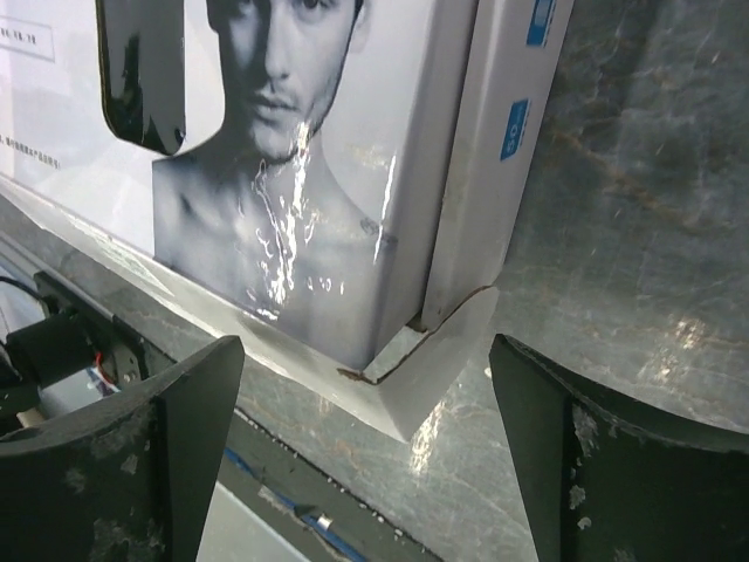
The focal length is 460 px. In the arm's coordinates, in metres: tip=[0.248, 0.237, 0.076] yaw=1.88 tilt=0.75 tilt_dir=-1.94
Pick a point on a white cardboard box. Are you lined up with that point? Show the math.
White cardboard box: at (430, 125)
Going straight down, the gripper lands at: (366, 346)
Gap right in the picture ≈ 0.026 m
Gap up in the picture ≈ 0.071 m
Picture right, in the arm's axes = (cos(yaw), sin(yaw)) = (cos(1.88), sin(1.88)) = (-0.304, 0.953)
Picture up, in the arm's axes = (-sin(yaw), cos(yaw)) = (-0.953, -0.304)
Move = gap right × picture right + gap up × picture up = 0.026 × (-0.304, 0.953) + 0.071 × (-0.953, -0.304) = (-0.076, 0.003) m
New position = tip + move = (0.248, 0.237) + (-0.076, 0.003) = (0.172, 0.240) m
Distance to move = √((-0.076)² + 0.003²) = 0.076 m
Lined up (within 0.02 m)? 0.076 ≥ 0.02, so no
